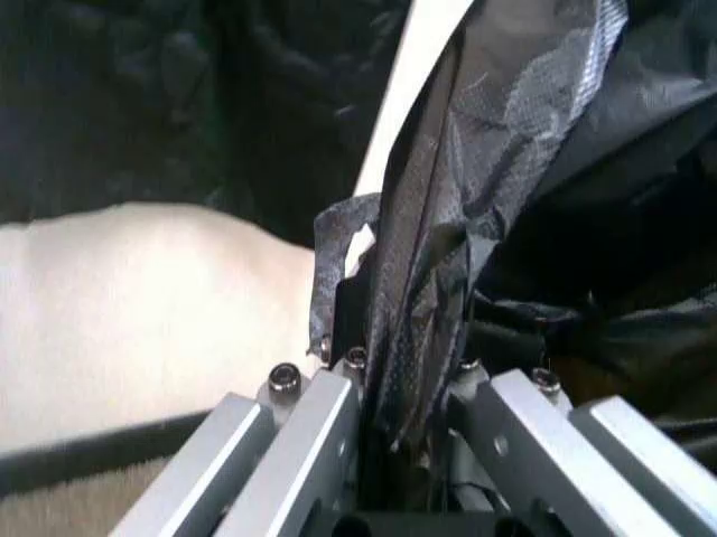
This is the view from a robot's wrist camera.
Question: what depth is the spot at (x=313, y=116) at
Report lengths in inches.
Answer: 14.9 inches

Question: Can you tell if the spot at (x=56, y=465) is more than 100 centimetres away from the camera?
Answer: No

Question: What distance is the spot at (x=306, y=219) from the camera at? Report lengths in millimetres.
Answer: 433 millimetres

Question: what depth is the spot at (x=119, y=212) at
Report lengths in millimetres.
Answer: 360 millimetres

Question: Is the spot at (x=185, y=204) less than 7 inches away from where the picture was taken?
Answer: No

